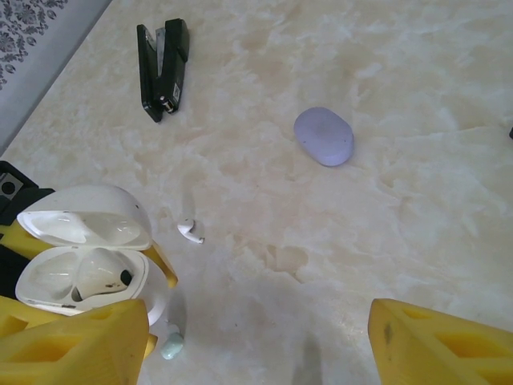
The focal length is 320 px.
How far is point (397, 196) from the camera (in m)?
0.26
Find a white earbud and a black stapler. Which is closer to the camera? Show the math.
White earbud: at (186, 226), depth: about 31.6 cm
Black stapler: at (163, 58), depth: about 40.2 cm
Depths: 31.6 < 40.2
Closer to the camera: white earbud
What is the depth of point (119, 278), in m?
0.10
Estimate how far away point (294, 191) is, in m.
0.30
